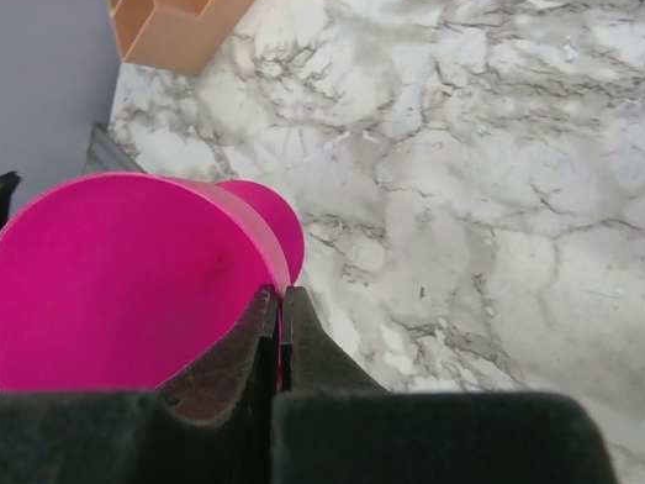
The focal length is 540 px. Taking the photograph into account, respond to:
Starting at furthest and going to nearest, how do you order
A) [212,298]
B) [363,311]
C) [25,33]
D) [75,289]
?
[25,33] → [363,311] → [212,298] → [75,289]

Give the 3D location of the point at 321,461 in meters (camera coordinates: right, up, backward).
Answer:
(0.000, -0.013, -0.031)

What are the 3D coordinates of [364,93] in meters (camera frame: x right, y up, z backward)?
(0.033, 0.119, -0.427)

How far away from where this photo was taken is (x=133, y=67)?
0.717 meters

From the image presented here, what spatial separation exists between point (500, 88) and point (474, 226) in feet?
0.300

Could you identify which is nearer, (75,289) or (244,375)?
(244,375)

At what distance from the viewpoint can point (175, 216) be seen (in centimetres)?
17.3

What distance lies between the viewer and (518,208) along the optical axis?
33.9cm

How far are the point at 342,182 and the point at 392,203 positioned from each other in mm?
57

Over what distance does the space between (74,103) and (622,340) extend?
0.760 metres

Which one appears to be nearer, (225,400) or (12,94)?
(225,400)

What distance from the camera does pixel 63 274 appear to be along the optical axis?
0.159 meters

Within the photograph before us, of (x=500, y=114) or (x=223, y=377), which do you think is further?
(x=500, y=114)

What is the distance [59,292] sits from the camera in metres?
0.160

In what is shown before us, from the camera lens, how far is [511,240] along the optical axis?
344 millimetres

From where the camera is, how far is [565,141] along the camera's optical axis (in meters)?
0.318

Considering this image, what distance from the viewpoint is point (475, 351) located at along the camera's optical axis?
364 millimetres

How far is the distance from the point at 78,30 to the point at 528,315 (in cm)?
70.1

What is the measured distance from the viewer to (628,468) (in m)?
0.300

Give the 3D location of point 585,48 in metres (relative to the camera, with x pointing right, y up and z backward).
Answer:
(0.151, 0.111, -0.308)

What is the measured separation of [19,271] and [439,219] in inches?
11.35

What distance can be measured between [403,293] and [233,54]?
31.6 centimetres

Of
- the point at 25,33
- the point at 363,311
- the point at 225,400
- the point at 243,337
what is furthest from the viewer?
the point at 25,33
